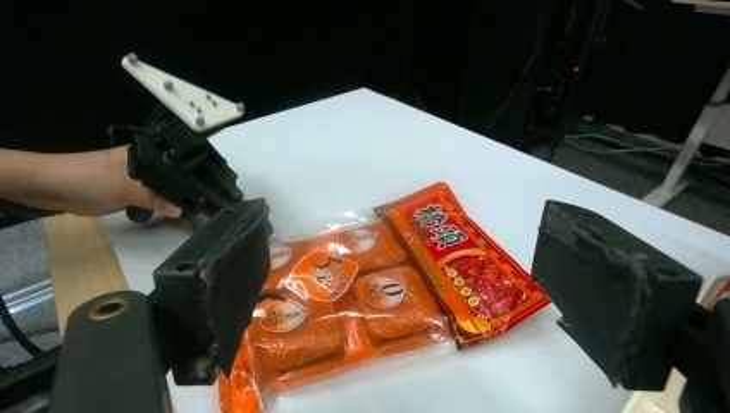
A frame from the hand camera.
What's the range from the camera to point x=543, y=351? Answer in a sentence. The distance between the camera and point x=543, y=351 comes out to 11.1 inches.
How far does point x=35, y=326 lie from the point of view of this shot? Answer in a sentence. In this image, the depth of point x=35, y=326 is roughly 41.6 inches.
Estimate the distance from the camera to point x=226, y=131. Answer in a sentence. Point x=226, y=131 lies at roughly 23.5 inches from the camera.
Tell me the distance between the camera and point x=591, y=116. Answer in a sentence. Point x=591, y=116 lies at roughly 81.0 inches from the camera.
Which is nearer in depth, point x=558, y=88 or point x=402, y=143? Answer in a sentence. Looking at point x=558, y=88 and point x=402, y=143, what sits nearer the lens is point x=402, y=143.
distance from camera to point x=240, y=370? Answer in a sentence. The z-distance from the camera to point x=240, y=370 is 10.3 inches.
